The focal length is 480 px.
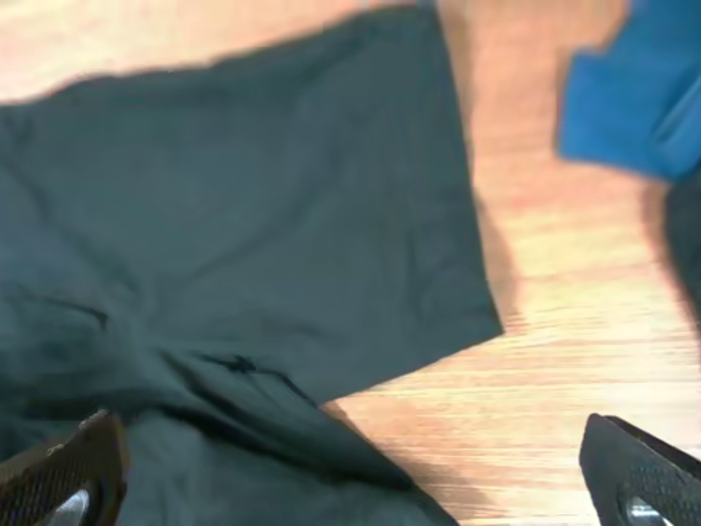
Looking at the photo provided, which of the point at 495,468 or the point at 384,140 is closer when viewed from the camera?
the point at 495,468

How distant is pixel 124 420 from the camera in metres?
0.39

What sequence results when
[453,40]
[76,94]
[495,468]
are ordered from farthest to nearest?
1. [76,94]
2. [453,40]
3. [495,468]

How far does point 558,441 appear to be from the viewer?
1.084ft

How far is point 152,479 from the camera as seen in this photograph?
1.201ft

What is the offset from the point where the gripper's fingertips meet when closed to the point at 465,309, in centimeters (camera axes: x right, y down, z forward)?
(8.1, -0.1, 24.9)

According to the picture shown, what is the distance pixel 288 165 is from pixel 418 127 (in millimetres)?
110

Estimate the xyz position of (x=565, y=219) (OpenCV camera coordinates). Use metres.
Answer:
(0.159, -0.032, 0.343)

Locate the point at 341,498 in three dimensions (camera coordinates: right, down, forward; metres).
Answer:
(-0.006, 0.158, 0.317)

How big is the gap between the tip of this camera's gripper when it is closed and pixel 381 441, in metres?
0.28

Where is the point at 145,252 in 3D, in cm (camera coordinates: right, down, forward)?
(-17.6, -0.9, 41.3)

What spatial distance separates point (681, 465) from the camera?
0.07m

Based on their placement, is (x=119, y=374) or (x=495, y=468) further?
(x=119, y=374)

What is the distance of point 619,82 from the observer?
33.3 centimetres

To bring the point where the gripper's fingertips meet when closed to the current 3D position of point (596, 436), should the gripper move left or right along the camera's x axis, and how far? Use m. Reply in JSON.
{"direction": "right", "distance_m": 0.045}

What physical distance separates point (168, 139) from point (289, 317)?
19.3 centimetres

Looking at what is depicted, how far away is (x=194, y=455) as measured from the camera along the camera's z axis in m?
0.35

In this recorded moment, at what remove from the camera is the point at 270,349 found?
1.250ft

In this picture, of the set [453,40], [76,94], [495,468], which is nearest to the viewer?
[495,468]

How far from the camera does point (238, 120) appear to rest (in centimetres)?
40.7

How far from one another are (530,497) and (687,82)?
0.31 meters

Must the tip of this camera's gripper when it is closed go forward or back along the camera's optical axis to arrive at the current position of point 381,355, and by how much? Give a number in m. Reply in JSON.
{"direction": "forward", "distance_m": 0.266}

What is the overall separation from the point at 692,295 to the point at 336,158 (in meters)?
0.28

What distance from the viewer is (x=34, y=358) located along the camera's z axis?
16.73 inches

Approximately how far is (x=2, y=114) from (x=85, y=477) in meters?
0.51

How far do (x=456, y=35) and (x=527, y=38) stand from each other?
55 mm

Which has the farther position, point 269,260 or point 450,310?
point 269,260
